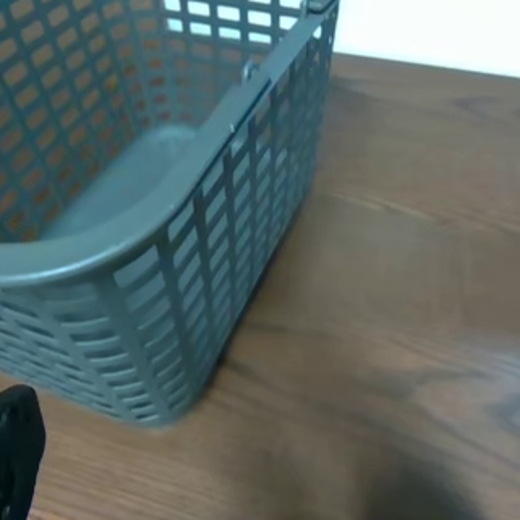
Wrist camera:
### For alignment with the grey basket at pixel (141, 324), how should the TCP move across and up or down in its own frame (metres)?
0.079 to the left; 0.096 down

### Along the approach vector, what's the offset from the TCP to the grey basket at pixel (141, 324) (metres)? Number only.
0.156

